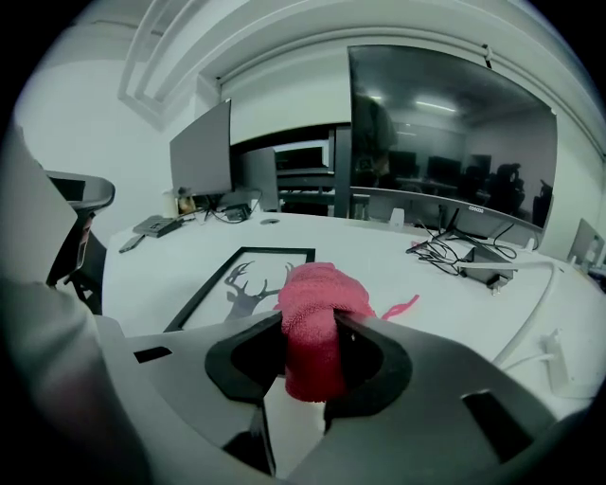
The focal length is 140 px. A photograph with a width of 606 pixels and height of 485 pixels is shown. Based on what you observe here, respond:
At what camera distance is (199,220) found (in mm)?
534

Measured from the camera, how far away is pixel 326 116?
1.856ft

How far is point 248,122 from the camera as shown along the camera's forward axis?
0.710 m

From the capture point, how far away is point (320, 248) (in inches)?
11.15

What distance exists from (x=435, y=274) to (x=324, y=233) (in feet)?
0.830

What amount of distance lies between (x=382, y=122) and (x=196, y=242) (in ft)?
1.703

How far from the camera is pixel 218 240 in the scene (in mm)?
337

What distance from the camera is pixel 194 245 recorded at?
308 mm

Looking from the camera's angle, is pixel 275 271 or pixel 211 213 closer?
pixel 275 271

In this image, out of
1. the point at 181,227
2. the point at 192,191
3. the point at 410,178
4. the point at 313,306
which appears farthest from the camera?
the point at 192,191

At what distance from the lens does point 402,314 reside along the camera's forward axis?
0.134m

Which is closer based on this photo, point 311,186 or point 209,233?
point 209,233

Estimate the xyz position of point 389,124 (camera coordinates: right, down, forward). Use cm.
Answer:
(16.0, -23.4, 21.5)

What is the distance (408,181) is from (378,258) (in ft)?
0.577

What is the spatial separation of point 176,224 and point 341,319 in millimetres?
661

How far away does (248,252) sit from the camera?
262mm

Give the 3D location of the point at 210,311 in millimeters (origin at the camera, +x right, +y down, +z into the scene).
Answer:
(-115, 81, 136)

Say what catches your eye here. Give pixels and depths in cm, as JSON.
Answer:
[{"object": "cloth", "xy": [315, 302], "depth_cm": 9.4}]
